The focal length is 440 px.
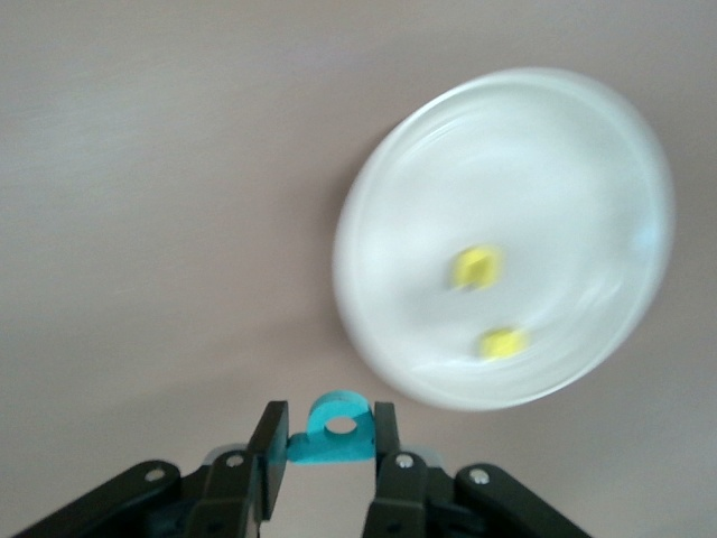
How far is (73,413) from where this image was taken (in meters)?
0.274

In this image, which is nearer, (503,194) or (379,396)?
(503,194)

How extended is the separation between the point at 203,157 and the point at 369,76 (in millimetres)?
104

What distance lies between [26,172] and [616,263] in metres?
0.353

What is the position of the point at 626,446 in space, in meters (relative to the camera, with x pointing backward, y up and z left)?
(-0.335, -0.137, -0.207)

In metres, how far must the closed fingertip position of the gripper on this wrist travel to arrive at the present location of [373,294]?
0.113

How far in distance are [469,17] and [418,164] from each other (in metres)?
0.086

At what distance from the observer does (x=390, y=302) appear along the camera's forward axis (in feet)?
0.886

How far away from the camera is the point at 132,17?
0.221 metres

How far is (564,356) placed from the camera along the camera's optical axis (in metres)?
0.292

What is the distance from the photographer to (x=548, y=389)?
0.290 m

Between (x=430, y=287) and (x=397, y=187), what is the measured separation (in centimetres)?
6.6

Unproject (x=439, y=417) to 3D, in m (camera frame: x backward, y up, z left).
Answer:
(-0.308, -0.104, -0.056)

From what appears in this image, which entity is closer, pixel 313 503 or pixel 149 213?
pixel 149 213

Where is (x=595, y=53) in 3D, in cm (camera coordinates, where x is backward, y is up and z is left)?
(-25.4, 12.9, -13.8)

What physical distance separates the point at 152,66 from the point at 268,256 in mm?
118

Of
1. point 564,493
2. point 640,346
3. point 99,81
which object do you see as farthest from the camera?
point 564,493

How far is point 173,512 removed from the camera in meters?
0.104

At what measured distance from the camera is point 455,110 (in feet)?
0.786

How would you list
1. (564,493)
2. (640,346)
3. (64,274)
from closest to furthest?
(64,274) < (640,346) < (564,493)

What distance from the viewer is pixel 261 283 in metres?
0.266

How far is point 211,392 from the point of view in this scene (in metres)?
0.282

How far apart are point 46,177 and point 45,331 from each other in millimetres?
92

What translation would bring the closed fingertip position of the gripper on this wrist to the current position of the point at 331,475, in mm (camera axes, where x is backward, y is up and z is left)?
(-146, -88, 11)

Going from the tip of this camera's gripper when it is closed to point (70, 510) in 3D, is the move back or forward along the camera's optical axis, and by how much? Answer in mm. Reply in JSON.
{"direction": "back", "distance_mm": 66}

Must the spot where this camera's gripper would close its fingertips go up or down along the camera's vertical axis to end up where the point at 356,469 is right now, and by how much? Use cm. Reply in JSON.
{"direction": "down", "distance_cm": 8.3}

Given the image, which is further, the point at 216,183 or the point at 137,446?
the point at 137,446
